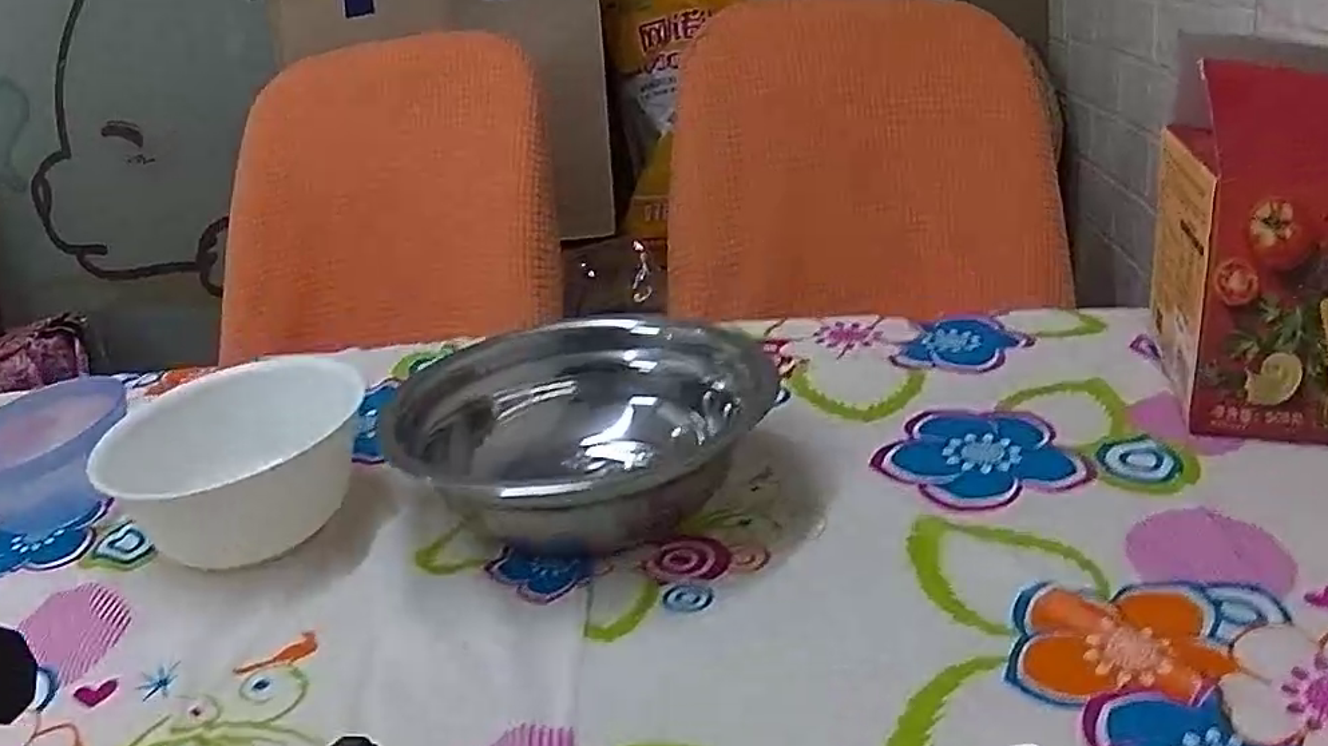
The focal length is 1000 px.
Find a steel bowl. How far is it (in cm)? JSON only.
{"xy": [583, 435], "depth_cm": 39.3}
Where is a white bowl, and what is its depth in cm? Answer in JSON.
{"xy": [205, 500], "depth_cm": 32.1}
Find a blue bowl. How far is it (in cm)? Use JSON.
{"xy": [42, 464], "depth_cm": 36.9}
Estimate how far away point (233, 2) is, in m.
1.31
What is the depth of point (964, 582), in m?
0.33
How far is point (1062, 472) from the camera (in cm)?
38.0
